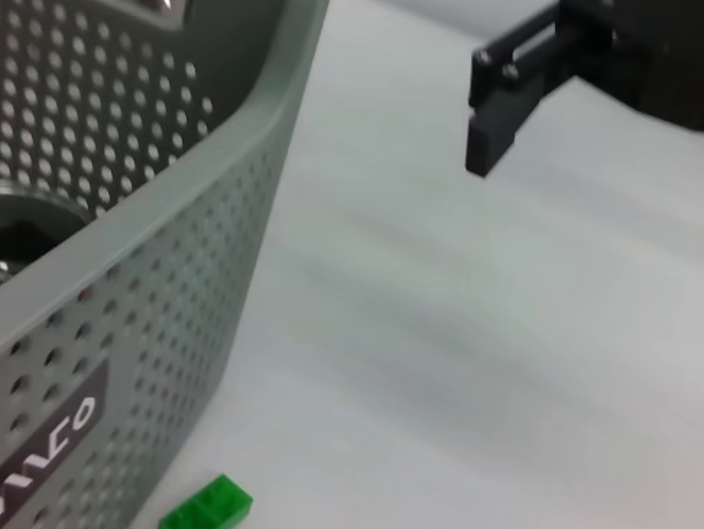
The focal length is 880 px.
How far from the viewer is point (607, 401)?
0.431 meters

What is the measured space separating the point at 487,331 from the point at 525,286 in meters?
0.056

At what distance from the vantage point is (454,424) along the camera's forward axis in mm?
388

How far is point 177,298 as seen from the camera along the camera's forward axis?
24.0 centimetres

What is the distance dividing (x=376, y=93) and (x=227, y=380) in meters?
0.346

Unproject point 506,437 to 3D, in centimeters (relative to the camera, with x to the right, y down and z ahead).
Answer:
(6.8, 7.6, 39.1)

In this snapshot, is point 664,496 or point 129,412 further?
point 664,496

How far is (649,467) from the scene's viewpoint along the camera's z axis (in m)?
0.399

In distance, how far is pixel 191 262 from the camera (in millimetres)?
240

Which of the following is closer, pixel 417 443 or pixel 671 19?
pixel 671 19

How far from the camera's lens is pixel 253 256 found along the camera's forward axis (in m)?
0.314

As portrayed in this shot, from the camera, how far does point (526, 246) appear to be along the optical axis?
1.741 ft

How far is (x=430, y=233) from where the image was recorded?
20.24 inches

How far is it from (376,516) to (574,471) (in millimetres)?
100

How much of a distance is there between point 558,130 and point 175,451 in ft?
1.537

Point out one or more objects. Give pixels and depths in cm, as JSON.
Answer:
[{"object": "green block", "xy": [204, 519], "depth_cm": 30.3}, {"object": "bin wall", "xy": [58, 402], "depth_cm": 19.0}]

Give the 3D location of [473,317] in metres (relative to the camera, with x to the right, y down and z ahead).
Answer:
(0.063, 0.027, 0.458)

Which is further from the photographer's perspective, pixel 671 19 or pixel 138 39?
pixel 138 39
